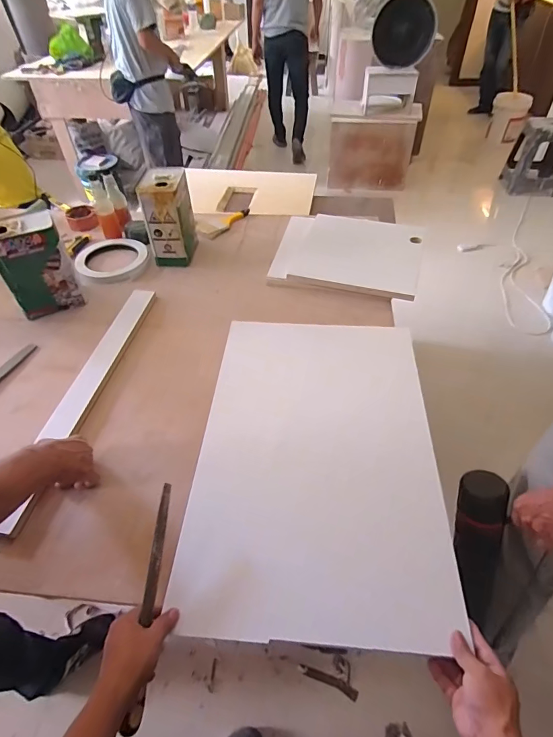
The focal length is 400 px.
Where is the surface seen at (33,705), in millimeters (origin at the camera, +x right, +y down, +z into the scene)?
(-687, 953, 1146)

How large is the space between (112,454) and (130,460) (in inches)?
1.81

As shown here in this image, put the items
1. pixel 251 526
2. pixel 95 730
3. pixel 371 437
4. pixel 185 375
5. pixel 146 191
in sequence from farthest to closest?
pixel 146 191 > pixel 185 375 > pixel 371 437 > pixel 251 526 > pixel 95 730

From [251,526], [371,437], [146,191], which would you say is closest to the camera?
[251,526]

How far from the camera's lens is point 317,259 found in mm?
1152

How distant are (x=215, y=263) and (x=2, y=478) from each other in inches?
33.20

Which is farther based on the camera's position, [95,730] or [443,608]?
[443,608]

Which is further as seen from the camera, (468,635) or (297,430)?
(297,430)

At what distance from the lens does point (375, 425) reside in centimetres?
77.7

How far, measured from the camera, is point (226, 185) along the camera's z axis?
164.4cm

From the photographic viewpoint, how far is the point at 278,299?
111.7 centimetres

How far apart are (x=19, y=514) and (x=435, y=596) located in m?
0.694

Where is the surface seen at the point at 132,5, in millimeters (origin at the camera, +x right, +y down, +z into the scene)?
(-706, -1779, 1980)

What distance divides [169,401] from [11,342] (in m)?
0.451

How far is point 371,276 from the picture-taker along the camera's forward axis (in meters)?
1.125

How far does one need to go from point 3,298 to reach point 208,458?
2.583ft

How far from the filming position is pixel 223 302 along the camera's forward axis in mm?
1098

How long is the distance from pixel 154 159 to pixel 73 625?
7.827 ft

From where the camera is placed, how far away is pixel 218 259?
1.233m

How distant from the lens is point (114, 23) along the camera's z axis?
208.5 centimetres

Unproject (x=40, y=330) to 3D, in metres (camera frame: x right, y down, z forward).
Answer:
(-0.600, -0.096, 1.027)

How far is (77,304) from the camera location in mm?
1095

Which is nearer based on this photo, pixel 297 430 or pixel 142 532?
pixel 142 532
